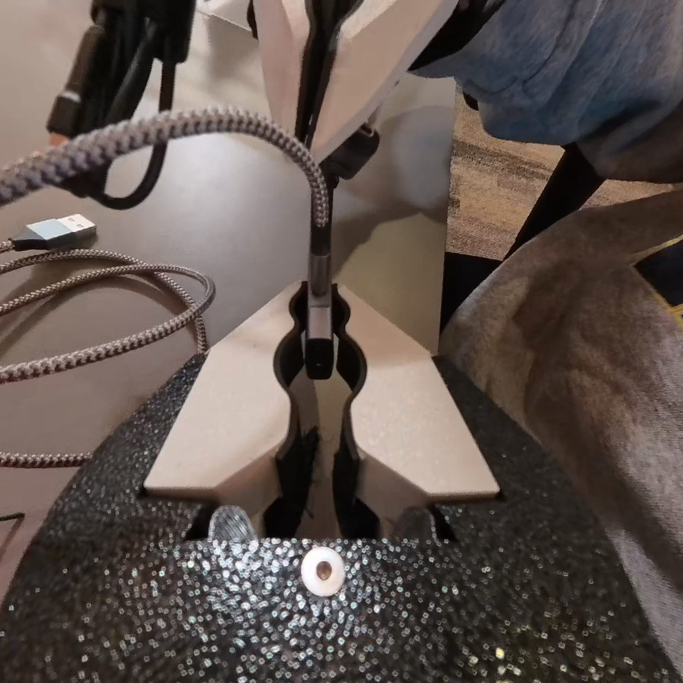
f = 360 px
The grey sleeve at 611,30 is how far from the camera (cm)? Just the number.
19.9
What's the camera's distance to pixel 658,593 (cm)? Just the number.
19.4
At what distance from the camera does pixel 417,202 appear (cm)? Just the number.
23.8
